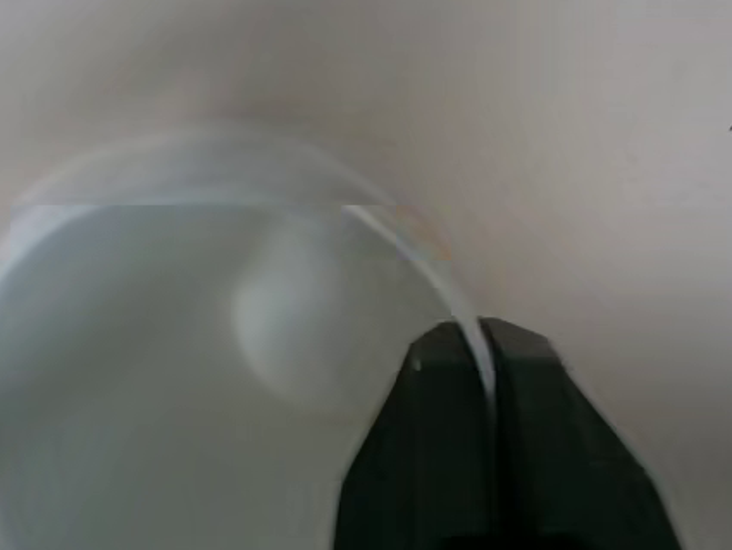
Looking at this photo, is pixel (74, 25) or pixel (524, 361) farther from where the picture was taken?

pixel (74, 25)

What's the z-distance of pixel (366, 99) from the camera, in cm?

about 17.3 centimetres

What's the depth to pixel (212, 307), in cm?

about 14.9 centimetres

What's the distance from my viewpoint to pixel (539, 18), in cm?

about 15.8 centimetres

I'd like the distance from the camera to pixel (326, 371). Answer in cm.

about 15.2 centimetres

Could you estimate how far pixel (531, 23) is from the camera, in cm?

about 15.9 centimetres

